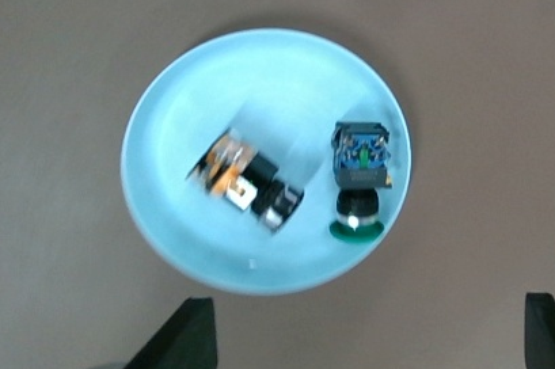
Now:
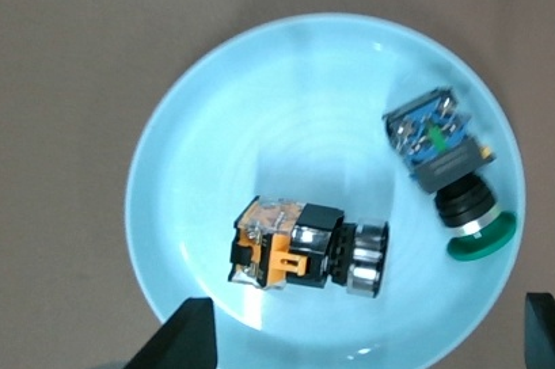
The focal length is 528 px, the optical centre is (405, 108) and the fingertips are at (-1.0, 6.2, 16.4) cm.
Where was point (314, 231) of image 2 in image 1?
[258, 174]
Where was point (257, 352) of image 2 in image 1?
[172, 230]
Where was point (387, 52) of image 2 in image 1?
[361, 84]
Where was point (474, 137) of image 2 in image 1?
[386, 169]
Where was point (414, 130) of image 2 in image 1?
[352, 145]
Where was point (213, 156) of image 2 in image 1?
[213, 89]
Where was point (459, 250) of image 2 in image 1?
[336, 230]
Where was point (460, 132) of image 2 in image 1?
[380, 161]
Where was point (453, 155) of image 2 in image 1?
[368, 173]
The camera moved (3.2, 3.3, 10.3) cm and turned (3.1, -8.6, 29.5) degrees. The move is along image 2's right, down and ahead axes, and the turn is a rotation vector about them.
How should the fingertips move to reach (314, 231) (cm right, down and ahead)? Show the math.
Same point in image 1: (258, 174)
Lens distortion: small
With the camera's turn undone = (258, 174) rotated by (-3.1, 8.6, -29.5) degrees = (394, 244)
Parallax in x = 394 - 314 = 80 px
Pixels from centre = 394 - 405 = -11 px
Depth = (focal length × move right - pixels from centre × move ahead) / parallax = (528 × 3.2 - (-11) × 10.3) / 80 = (1689.6 - (-113.3)) / 80 = 1802.9 / 80 = 22.5 cm
Right of the camera = (x - centre x) × depth / focal length = (314 - 405) × 22.5 / 528 = -3.9 cm
Down from the camera = (y - centre y) × depth / focal length = (231 - 108) × 22.5 / 528 = 5.2 cm
Offset = (right, down, depth) - fingertips = (-3.9, 5.2, 22.5) - (-1.0, 6.2, 16.4) = (-2.9, -1.0, 6.1) cm
Between the fingers? no
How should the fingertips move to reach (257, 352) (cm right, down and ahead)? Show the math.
Same point in image 1: (172, 230)
Lens distortion: small
With the camera's turn undone = (172, 230) rotated by (-3.1, 8.6, -29.5) degrees = (348, 331)
Parallax in x = 348 - 257 = 91 px
Pixels from centre = 348 - 405 = -57 px
Depth = (focal length × move right - pixels from centre × move ahead) / parallax = (528 × 3.2 - (-57) × 10.3) / 91 = (1689.6 - (-587.1)) / 91 = 2276.7 / 91 = 25.0 cm
Right of the camera = (x - centre x) × depth / focal length = (257 - 405) × 25.0 / 528 = -7.0 cm
Down from the camera = (y - centre y) × depth / focal length = (352 - 108) × 25.0 / 528 = 11.6 cm
Offset = (right, down, depth) - fingertips = (-7.0, 11.6, 25.0) - (-1.0, 6.2, 16.4) = (-6.0, 5.4, 8.6) cm
Between the fingers? no
